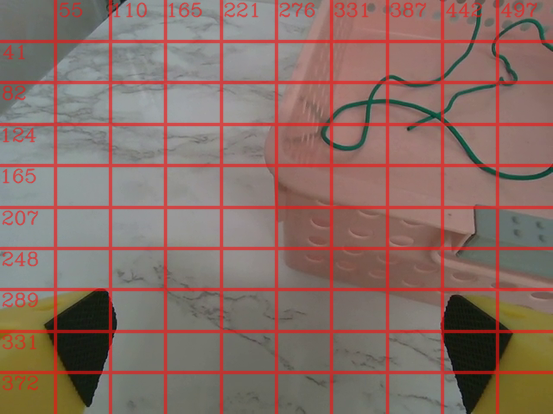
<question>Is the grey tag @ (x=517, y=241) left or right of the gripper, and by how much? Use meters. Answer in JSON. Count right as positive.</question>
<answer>{"right_m": 0.065}</answer>
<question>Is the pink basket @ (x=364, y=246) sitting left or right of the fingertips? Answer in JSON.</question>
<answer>{"result": "right"}</answer>
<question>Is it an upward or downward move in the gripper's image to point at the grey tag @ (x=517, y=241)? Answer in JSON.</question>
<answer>{"result": "up"}</answer>
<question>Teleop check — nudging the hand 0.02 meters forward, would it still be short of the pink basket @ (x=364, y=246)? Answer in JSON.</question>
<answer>{"result": true}</answer>
